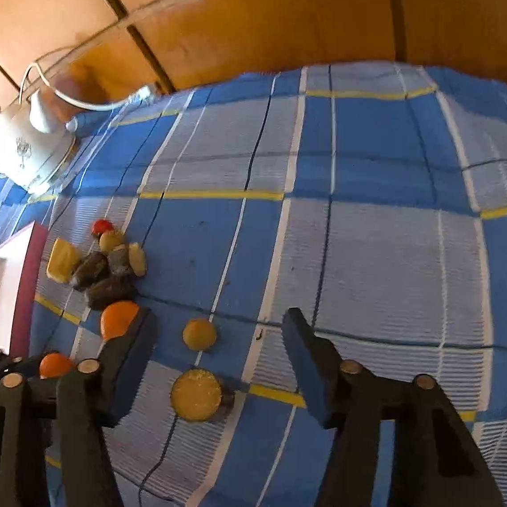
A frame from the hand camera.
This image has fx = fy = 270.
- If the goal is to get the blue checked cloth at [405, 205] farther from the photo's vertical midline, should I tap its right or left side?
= left
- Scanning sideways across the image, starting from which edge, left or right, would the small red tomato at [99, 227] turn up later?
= right
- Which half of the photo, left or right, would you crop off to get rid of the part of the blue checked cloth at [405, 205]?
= right
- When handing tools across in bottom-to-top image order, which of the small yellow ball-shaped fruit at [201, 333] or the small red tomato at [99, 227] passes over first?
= the small yellow ball-shaped fruit
